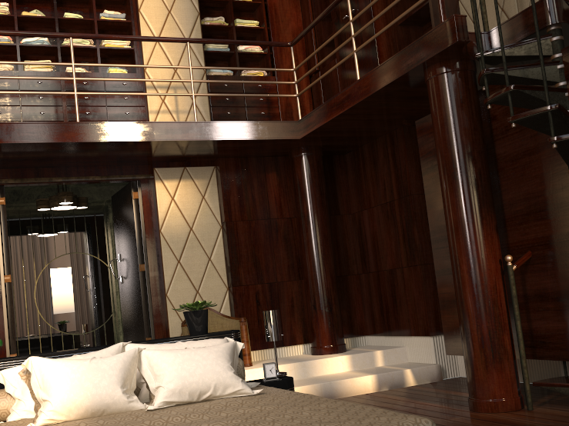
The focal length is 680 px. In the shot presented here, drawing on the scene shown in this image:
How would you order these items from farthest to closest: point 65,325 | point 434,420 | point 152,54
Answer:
point 65,325
point 152,54
point 434,420

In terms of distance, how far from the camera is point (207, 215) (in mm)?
6389

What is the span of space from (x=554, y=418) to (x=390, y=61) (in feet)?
8.14

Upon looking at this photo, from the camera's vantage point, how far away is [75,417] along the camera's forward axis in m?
2.89

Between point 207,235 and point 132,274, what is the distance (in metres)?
0.81

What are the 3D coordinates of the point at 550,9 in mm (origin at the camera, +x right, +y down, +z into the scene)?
(1513, -1157, 4025)

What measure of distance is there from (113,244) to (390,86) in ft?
13.5

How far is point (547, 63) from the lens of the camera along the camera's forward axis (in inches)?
158

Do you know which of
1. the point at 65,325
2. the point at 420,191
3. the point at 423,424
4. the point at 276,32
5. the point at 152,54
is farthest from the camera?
the point at 65,325

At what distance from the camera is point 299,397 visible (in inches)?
118

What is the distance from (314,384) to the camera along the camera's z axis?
17.3 ft

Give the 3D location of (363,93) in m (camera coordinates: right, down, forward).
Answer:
(0.57, -0.87, 5.08)

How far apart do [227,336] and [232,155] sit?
275cm

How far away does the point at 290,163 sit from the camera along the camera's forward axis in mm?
6518

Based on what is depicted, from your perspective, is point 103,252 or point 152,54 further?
point 103,252

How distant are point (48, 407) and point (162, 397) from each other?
0.49 metres

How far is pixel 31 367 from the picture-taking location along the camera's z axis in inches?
118

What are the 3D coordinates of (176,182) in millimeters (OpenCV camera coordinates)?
(-1003, -282, 6317)

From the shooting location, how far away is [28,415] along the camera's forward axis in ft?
10.3

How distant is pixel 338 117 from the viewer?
18.0 feet

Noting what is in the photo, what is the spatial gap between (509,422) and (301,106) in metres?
4.06

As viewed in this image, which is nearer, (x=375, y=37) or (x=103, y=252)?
(x=375, y=37)

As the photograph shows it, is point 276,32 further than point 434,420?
Yes
